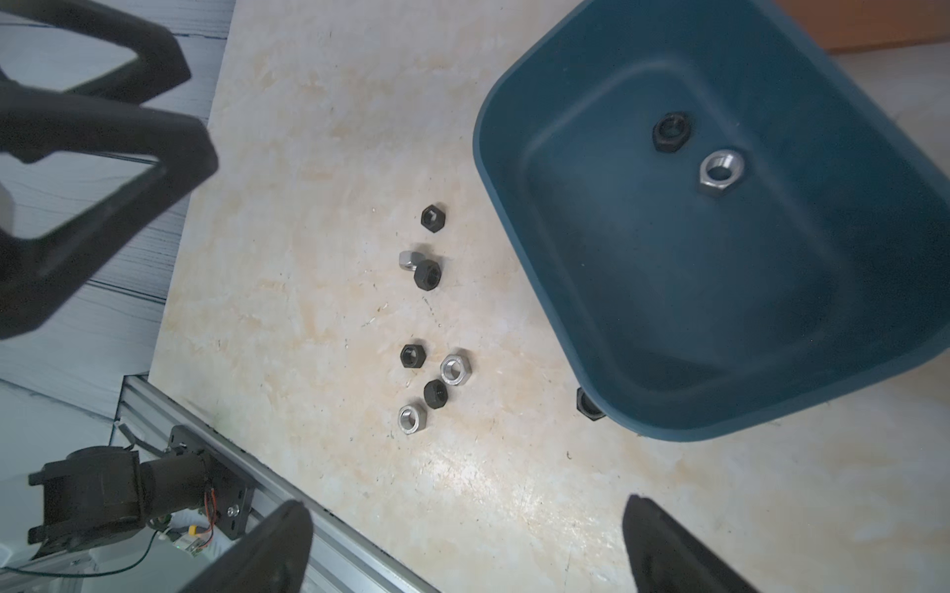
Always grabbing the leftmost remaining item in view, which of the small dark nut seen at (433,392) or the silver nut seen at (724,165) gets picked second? the silver nut
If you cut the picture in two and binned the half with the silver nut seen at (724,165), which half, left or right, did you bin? right
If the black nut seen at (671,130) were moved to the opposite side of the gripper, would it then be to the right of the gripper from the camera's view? no
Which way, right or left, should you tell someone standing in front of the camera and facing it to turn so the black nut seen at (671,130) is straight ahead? left
